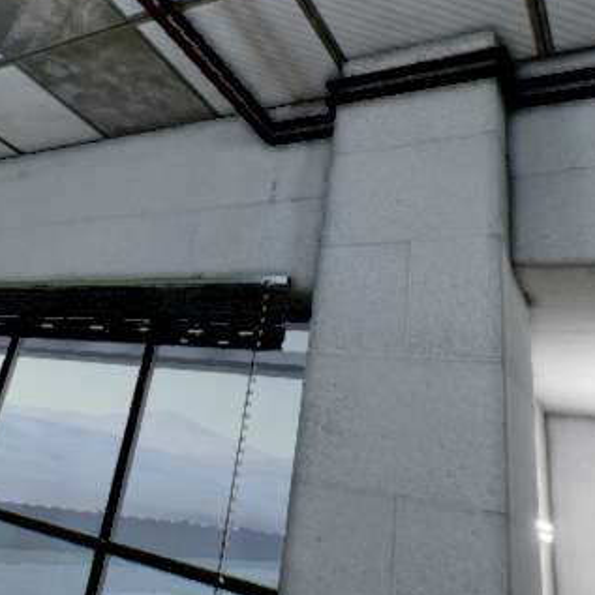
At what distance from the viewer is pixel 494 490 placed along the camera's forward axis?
6.65 feet

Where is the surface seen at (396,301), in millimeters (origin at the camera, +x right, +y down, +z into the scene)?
(357, -13, 2339)

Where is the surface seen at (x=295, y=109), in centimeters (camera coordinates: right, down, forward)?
(-2, -105, 321)

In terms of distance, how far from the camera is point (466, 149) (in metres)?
2.41

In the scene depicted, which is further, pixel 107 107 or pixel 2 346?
pixel 2 346

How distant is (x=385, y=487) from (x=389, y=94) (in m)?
1.58

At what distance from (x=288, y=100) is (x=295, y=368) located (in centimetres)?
193

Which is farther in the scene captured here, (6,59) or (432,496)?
(6,59)

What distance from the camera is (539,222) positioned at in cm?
246

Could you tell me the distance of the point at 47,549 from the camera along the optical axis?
24.0m

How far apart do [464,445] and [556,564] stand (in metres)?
3.26

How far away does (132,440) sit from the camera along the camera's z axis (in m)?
3.11

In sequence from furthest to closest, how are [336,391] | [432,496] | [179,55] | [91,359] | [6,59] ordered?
[91,359] > [6,59] > [179,55] > [336,391] > [432,496]

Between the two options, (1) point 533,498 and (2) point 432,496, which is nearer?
(2) point 432,496

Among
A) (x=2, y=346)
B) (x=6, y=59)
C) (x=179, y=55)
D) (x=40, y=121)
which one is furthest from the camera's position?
(x=2, y=346)

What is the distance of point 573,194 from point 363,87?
993 mm

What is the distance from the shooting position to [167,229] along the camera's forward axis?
3321mm

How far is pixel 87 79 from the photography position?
3.21 meters

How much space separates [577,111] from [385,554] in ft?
6.06

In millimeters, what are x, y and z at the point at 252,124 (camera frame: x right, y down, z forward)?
(-238, -906, 2986)

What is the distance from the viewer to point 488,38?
8.29 feet

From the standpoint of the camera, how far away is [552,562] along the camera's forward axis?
4836 millimetres

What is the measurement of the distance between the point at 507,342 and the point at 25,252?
300 centimetres
